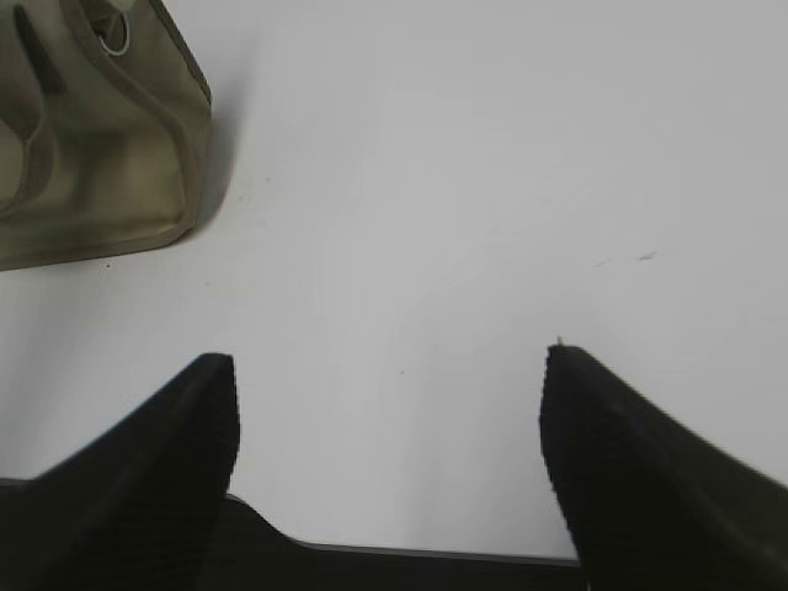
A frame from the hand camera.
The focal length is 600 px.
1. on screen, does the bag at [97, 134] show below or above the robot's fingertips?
above
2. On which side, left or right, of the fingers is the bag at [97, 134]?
left
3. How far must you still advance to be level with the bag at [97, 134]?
30.1 centimeters
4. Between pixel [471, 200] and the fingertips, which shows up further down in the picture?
the fingertips
